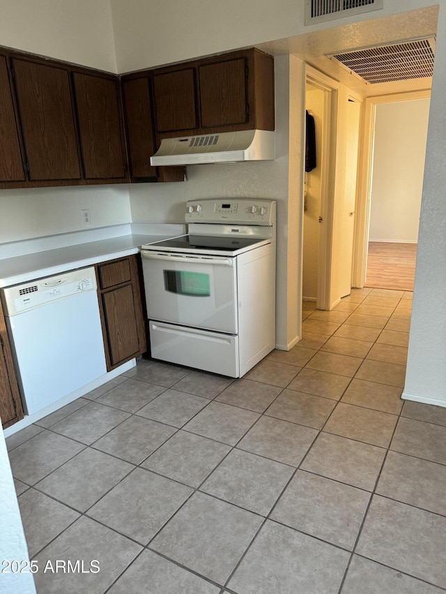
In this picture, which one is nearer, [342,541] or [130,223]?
[342,541]

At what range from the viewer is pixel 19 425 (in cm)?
249

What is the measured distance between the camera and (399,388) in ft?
9.09

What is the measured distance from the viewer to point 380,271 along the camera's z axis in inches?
228

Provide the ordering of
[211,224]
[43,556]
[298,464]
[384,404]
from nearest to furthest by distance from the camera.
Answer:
[43,556] → [298,464] → [384,404] → [211,224]

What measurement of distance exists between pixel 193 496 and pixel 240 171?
2.28 m

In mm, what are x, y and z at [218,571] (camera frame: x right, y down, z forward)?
(-17, 1015, 1555)

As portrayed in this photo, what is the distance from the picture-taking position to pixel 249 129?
2764mm

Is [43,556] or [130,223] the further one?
[130,223]

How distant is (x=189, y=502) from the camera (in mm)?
1895

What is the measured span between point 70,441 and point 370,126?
4264 millimetres

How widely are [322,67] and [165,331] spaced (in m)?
2.41

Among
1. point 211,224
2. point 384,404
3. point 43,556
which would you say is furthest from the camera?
point 211,224

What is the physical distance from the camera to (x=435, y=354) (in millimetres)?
2510

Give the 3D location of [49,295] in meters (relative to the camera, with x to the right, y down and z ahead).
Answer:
(-1.02, -0.01, 2.46)

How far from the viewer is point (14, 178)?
2564 mm

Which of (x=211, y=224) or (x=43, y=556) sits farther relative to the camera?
(x=211, y=224)

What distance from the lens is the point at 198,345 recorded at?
303 centimetres

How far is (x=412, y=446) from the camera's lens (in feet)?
7.19

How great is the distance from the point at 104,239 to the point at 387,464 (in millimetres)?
2685

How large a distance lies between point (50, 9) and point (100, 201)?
52.4 inches

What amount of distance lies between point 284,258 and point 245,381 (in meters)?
0.99

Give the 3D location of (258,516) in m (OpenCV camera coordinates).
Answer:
(0.15, 0.94, 1.80)
